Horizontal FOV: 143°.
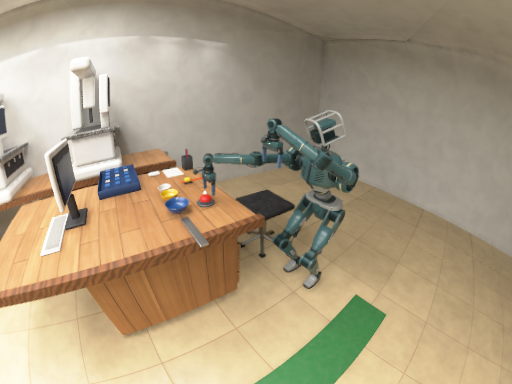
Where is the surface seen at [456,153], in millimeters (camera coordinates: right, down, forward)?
(3619, -695, 2386)

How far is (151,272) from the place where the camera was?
3.297ft

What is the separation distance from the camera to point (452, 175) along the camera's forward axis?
253.2 centimetres

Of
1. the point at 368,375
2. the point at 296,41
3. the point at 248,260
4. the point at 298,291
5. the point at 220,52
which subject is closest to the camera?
the point at 368,375

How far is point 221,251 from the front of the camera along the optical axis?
4.249ft

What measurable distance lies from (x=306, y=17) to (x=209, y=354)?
4.793 metres

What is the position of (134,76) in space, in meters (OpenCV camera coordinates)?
(-1.632, -1.551, 2.109)

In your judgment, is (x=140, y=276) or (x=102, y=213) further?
(x=102, y=213)

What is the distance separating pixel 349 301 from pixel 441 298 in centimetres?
115.5

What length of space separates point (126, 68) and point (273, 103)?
8.907ft

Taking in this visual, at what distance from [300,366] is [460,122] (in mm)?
4264

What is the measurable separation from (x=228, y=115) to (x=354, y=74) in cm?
295.9

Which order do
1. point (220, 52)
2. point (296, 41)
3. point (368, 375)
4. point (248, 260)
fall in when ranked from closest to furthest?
point (368, 375) → point (248, 260) → point (220, 52) → point (296, 41)

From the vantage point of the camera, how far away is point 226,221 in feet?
3.822

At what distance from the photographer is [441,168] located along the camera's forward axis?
269.9cm

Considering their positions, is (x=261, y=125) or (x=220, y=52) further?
(x=261, y=125)

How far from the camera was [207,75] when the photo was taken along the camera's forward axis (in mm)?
2756

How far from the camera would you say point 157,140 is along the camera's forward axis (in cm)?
270.0

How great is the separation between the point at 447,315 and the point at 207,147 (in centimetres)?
395.4

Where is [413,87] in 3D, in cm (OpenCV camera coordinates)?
(300.4, -199.3, 273.2)

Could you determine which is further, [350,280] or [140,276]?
[350,280]

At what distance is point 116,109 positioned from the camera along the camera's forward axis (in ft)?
7.029

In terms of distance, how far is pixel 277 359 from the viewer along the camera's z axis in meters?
1.040
